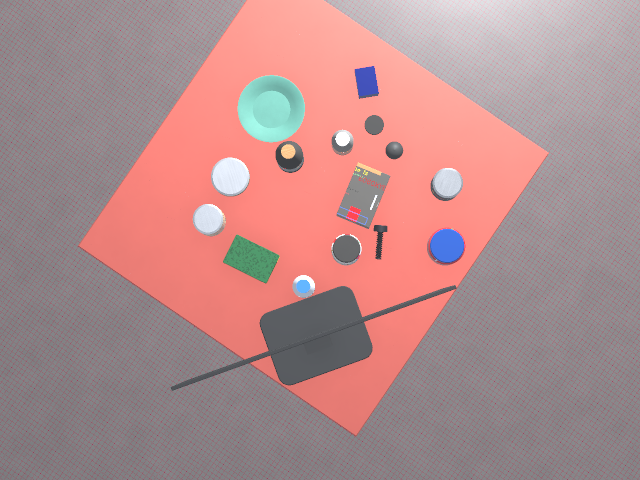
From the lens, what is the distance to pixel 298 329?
4.760m

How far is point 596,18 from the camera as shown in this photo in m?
5.601

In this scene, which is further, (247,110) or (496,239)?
(496,239)

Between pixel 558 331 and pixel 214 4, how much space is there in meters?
1.232

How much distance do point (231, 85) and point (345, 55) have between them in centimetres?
26.2

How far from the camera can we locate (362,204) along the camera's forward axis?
4712mm

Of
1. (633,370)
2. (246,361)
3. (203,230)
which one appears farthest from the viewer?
(633,370)

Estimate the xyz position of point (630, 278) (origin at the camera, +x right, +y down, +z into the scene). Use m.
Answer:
(0.804, 0.100, 5.576)

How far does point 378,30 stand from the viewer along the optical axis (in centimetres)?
560.4

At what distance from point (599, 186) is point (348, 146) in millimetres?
1136

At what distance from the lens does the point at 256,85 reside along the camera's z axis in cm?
477.4

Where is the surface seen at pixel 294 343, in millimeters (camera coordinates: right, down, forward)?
(-50, 205, 4257)

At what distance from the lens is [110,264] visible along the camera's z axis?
188.11 inches

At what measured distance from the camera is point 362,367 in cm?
476.6

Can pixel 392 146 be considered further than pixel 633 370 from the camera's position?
No

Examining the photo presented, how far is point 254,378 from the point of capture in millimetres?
5574

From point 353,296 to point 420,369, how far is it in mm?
857
